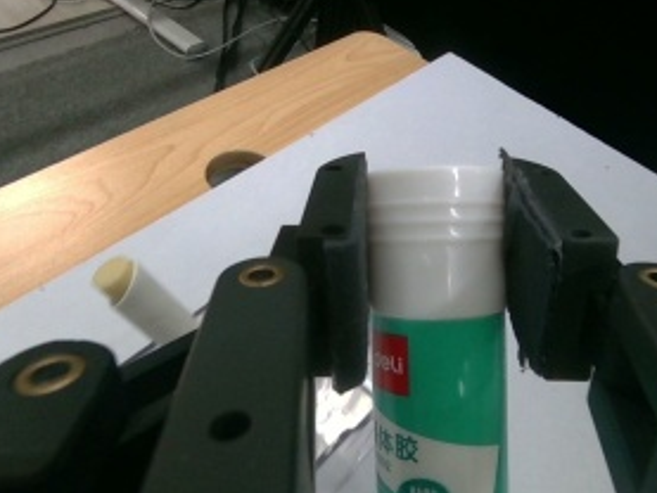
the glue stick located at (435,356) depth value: 3.7 inches
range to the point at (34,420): 2.3 inches
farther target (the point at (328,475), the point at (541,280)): the point at (328,475)
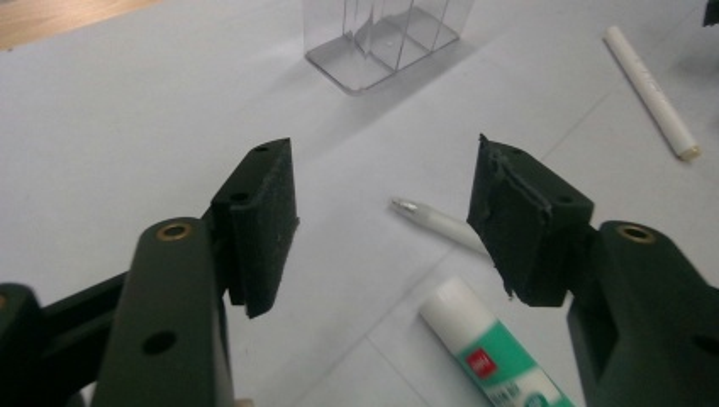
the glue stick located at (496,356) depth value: 5.7 inches
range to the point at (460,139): 9.5 inches
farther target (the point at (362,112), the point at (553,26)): the point at (553,26)
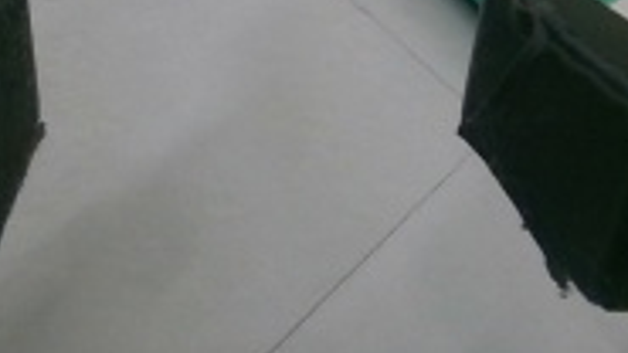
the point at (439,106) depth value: 6.4 inches
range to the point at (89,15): 5.9 inches
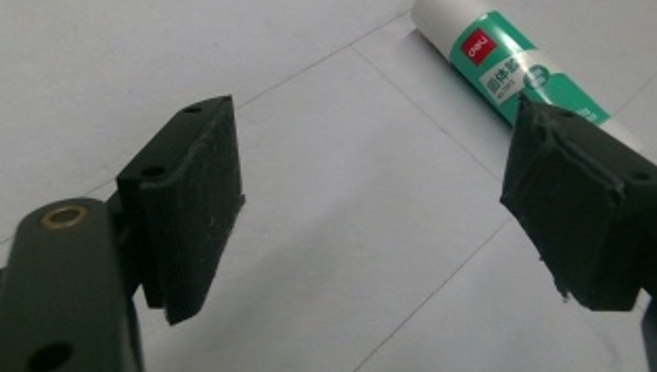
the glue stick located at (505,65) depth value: 6.1 inches
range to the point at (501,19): 6.3 inches
